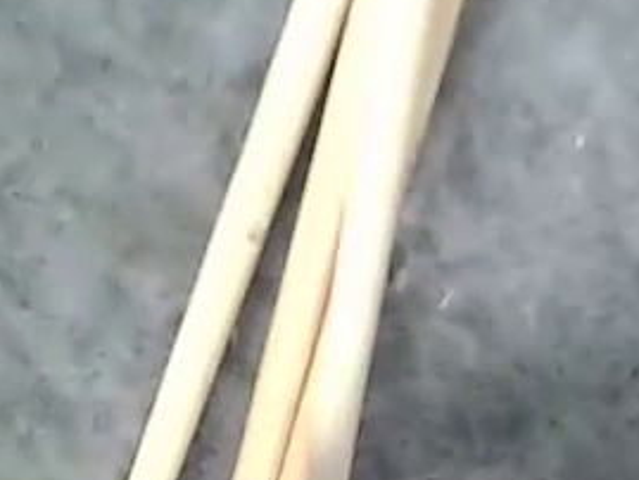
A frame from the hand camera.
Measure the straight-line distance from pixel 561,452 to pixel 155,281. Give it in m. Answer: 0.054 m
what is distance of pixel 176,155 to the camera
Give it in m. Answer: 0.120 m
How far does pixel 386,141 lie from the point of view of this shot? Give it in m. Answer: 0.111 m
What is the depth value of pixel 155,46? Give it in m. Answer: 0.117 m
